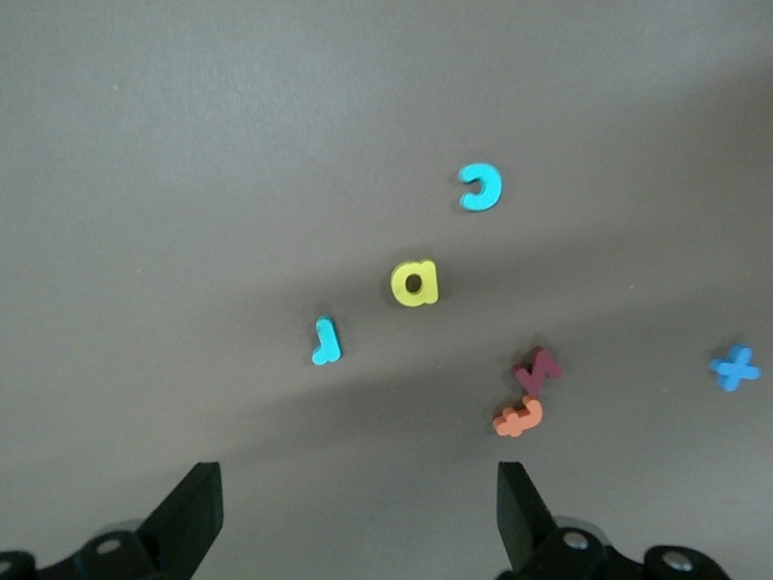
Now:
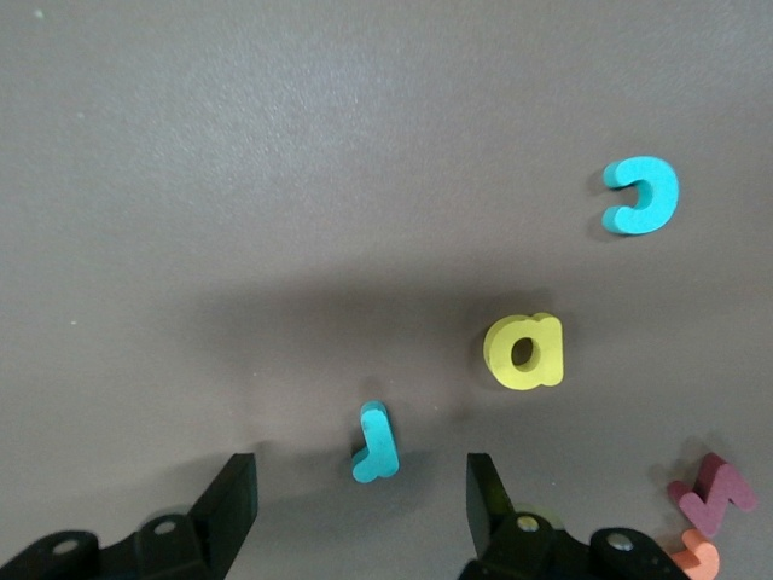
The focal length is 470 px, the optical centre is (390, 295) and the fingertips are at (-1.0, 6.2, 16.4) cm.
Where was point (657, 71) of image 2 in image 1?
[486, 108]
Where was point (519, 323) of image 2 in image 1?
[410, 265]
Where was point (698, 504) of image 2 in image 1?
[526, 376]
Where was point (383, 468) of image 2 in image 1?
[330, 355]
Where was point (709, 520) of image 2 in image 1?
[534, 385]
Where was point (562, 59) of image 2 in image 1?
[429, 100]
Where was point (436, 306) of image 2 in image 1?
[360, 256]
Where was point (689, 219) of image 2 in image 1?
[508, 200]
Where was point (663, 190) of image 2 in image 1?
[492, 183]
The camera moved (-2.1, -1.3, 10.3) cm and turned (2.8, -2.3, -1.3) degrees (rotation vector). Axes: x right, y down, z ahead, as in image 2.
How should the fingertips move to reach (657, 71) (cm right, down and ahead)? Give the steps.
In image 1: (486, 108)
Lens distortion: small
Without the rotation = (486, 108) rotated by (-2.8, 2.3, 1.3) degrees = (508, 135)
Shift in x = 508 - 657 = -149 px
Pixels from centre = 508 - 390 = 118 px
Depth = (focal length * move right - pixels from centre * move ahead) / shift = (470 * (-2.1) - 118 * 10.3) / (-149) = (-987 - 1215.4) / (-149) = -2202.4 / (-149) = 14.8 cm
Right of the camera = (x - centre x) * depth / focal length = (657 - 390) * 14.8 / 470 = 8.4 cm
Down from the camera = (y - centre y) * depth / focal length = (71 - 295) * 14.8 / 470 = -7.1 cm
Offset = (right, down, depth) - fingertips = (8.4, -7.1, 14.8) - (-1.0, 6.2, 16.4) = (9.4, -13.3, -1.6) cm
Between the fingers? no
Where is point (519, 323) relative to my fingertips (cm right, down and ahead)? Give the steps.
In image 1: (410, 265)
Lens distortion: small
Without the rotation = (410, 265) rotated by (-2.8, 2.3, 1.3) degrees = (429, 289)
Shift in x = 429 - 519 = -90 px
Pixels from centre = 429 - 390 = 39 px
Depth = (focal length * move right - pixels from centre * move ahead) / shift = (470 * (-2.1) - 39 * 10.3) / (-90) = (-987 - 401.7) / (-90) = -1388.7 / (-90) = 15.4 cm
Right of the camera = (x - centre x) * depth / focal length = (519 - 390) * 15.4 / 470 = 4.2 cm
Down from the camera = (y - centre y) * depth / focal length = (323 - 295) * 15.4 / 470 = 0.9 cm
Offset = (right, down, depth) - fingertips = (4.2, 0.9, 15.4) - (-1.0, 6.2, 16.4) = (5.2, -5.3, -1.0) cm
Between the fingers? no
